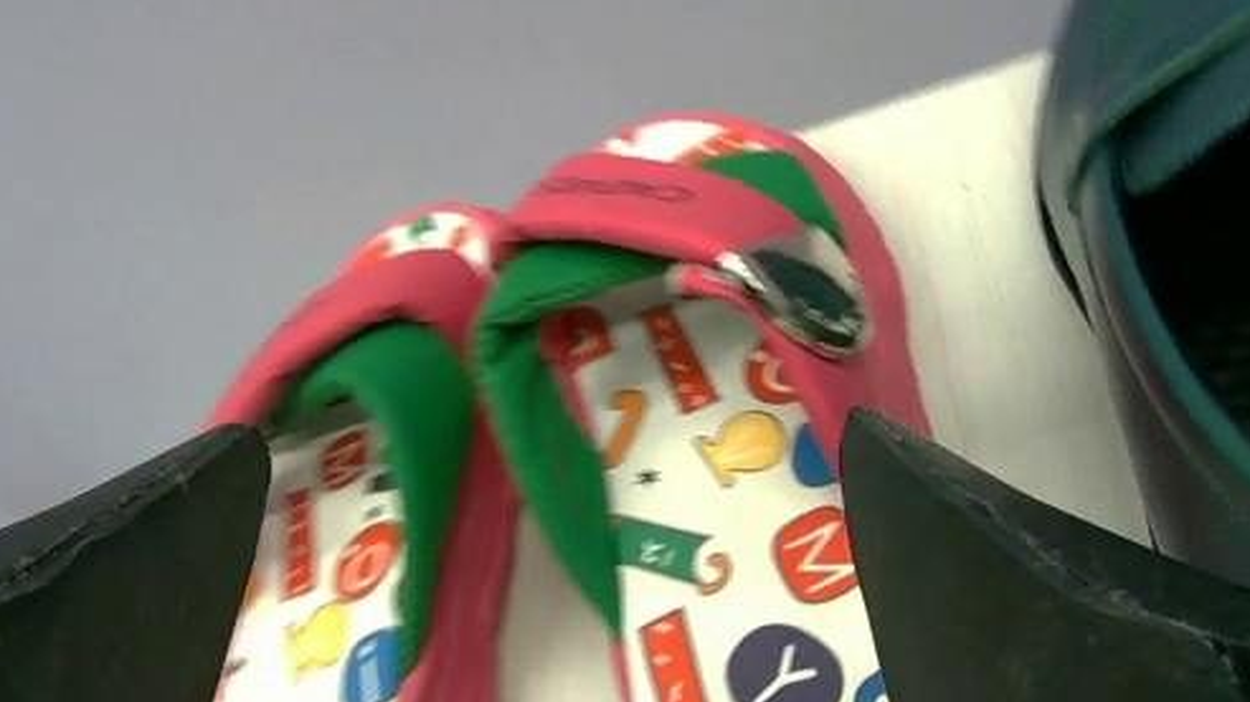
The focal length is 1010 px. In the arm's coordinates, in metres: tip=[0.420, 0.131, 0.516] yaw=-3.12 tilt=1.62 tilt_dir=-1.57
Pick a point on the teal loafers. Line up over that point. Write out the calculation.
Teal loafers: at (1215, 201)
Going straight down, the gripper lands at: (782, 681)
Offset right in the image ≈ 0.121 m
Offset up in the image ≈ 0.090 m
Image right, in the arm's axes = (cos(yaw), sin(yaw)) = (cos(-3.12), sin(-3.12)) = (-1.000, -0.022)
Image up, in the arm's axes = (-sin(yaw), cos(yaw)) = (0.022, -1.000)
Move = offset right × image right + offset up × image up = 0.121 × (-1.000, -0.022) + 0.090 × (0.022, -1.000) = (-0.119, -0.093) m
Target = tip + move = (0.420, 0.131) + (-0.119, -0.093) = (0.301, 0.038) m
Distance to move = √((-0.119)² + (-0.093)²) = 0.151 m
Lined up already (within 0.02 m)? 0.151 ≥ 0.02, so no
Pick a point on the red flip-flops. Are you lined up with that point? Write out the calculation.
Red flip-flops: at (749, 632)
Going straight down, the gripper lands at: (782, 681)
Offset right in the image ≈ -0.006 m
Offset up in the image ≈ 0.011 m
Image right, in the arm's axes = (cos(yaw), sin(yaw)) = (cos(-3.12), sin(-3.12)) = (-1.000, -0.022)
Image up, in the arm's axes = (-sin(yaw), cos(yaw)) = (0.022, -1.000)
Move = offset right × image right + offset up × image up = -0.006 × (-1.000, -0.022) + 0.011 × (0.022, -1.000) = (0.006, -0.011) m
Target = tip + move = (0.420, 0.131) + (0.006, -0.011) = (0.426, 0.120) m
Distance to move = √(0.006² + (-0.011)²) = 0.013 m
Lined up (within 0.02 m)? 0.013 < 0.02, so yes
